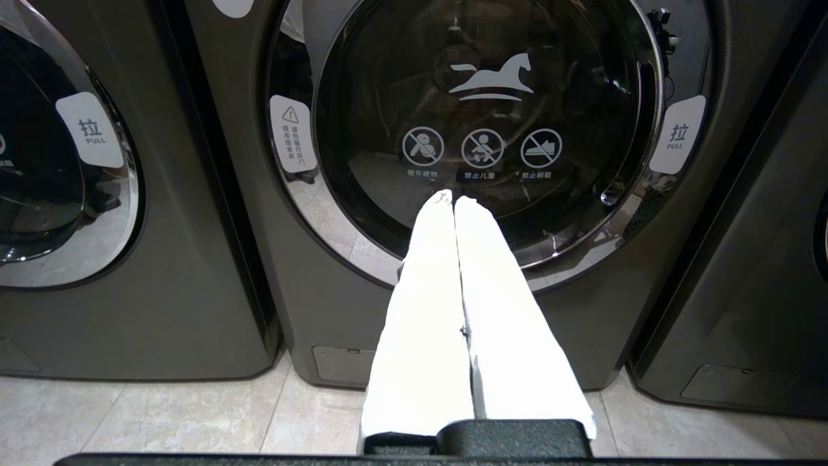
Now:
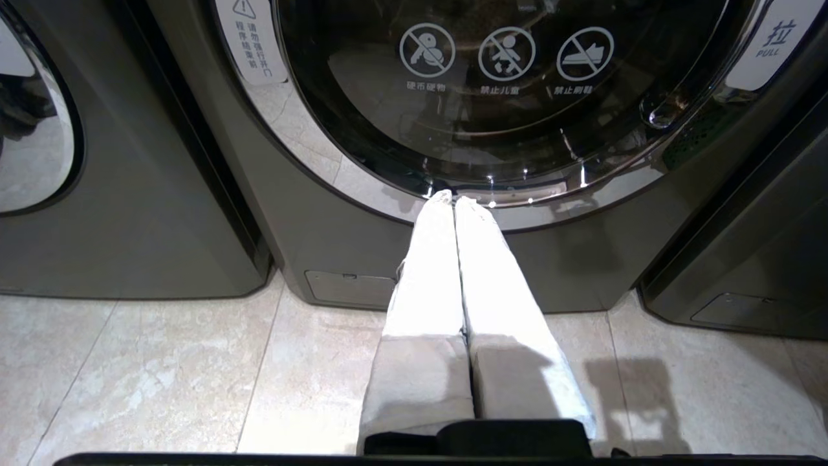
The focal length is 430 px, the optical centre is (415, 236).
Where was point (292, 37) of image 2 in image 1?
[322, 137]
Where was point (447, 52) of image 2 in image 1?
[438, 147]
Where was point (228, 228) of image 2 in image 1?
[246, 305]
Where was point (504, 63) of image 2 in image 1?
[481, 155]
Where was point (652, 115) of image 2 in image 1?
[603, 196]
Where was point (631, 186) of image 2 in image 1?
[597, 256]
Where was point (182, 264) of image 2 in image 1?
[199, 341]
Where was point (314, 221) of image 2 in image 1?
[325, 293]
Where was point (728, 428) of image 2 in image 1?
out of view
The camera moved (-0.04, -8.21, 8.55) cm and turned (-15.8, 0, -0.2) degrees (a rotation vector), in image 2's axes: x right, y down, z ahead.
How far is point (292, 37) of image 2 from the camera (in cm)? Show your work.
Same point in image 1: (322, 137)
Lens distortion: small
Without the rotation = (322, 137) rotated by (15.8, 0, 0.2) degrees = (312, 0)
Shift in y = 0 − 37 = -37 px
Pixels from centre = 0 − 236 = -236 px
Depth = (focal length × move down − pixels from centre × move ahead) ÷ shift = (430 × (-8.21) − (-236) × 8.55) ÷ (-37) = (-3530.3 − (-2017.8)) ÷ (-37) = -1512.5 ÷ (-37) = 40.9 cm
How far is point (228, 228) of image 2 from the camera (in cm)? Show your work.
Same point in image 1: (246, 305)
Lens distortion: small
Without the rotation = (246, 305) rotated by (15.8, 0, 0.2) degrees = (247, 185)
Shift in y = 185 − 228 = -43 px
Pixels from centre = 185 − 236 = -51 px
Depth = (focal length × move down − pixels from centre × move ahead) ÷ shift = (430 × (-8.21) − (-51) × 8.55) ÷ (-43) = (-3530.3 − (-436.05)) ÷ (-43) = -3094.25 ÷ (-43) = 72.0 cm
